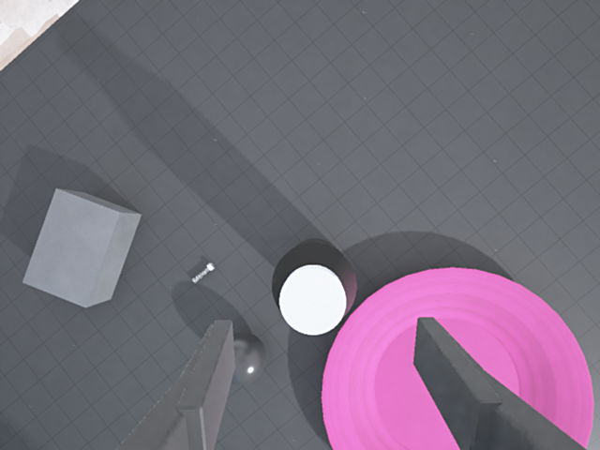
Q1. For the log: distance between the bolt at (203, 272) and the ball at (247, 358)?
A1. 8.2 cm

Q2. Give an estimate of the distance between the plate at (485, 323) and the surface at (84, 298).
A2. 32.4 cm

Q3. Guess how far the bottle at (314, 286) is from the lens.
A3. 14.4 cm

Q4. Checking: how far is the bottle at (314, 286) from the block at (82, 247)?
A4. 21.1 cm

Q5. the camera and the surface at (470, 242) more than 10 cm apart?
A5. yep

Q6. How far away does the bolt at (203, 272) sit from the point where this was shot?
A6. 27.4 cm

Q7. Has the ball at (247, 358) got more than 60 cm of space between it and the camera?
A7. nope

